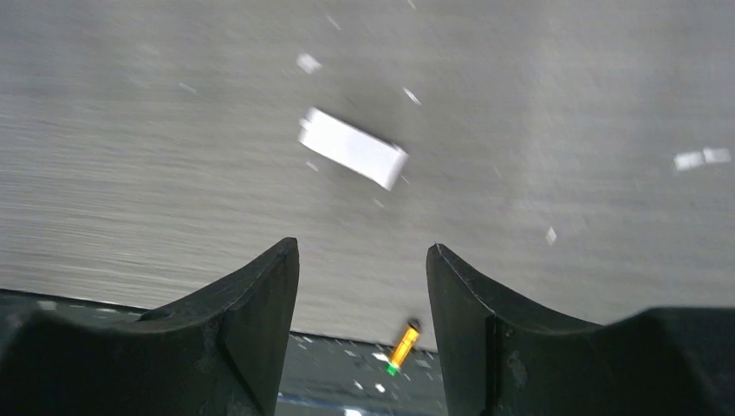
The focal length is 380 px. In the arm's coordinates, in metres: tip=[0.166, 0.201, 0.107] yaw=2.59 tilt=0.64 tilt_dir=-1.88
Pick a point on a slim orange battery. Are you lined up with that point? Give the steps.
Slim orange battery: pixel (412, 333)
Going straight down, the gripper lands at: (391, 196)
Offset right in the image ~ 0.017 m
Offset up in the image ~ -0.098 m
Image right, in the arm's axes = (cos(yaw), sin(yaw)) = (cos(2.59), sin(2.59)) = (-0.852, 0.524)
Image up, in the arm's axes = (-sin(yaw), cos(yaw)) = (-0.524, -0.852)
Move = offset right * image right + offset up * image up = 0.017 * (-0.852, 0.524) + (-0.098) * (-0.524, -0.852) = (0.037, 0.092) m
Target = tip + move = (0.166, 0.201) + (0.037, 0.092) = (0.203, 0.293) m
Distance to move = sqrt(0.037**2 + 0.092**2) = 0.099 m
Lined up (within 0.02 m)? 0.099 >= 0.02, so no
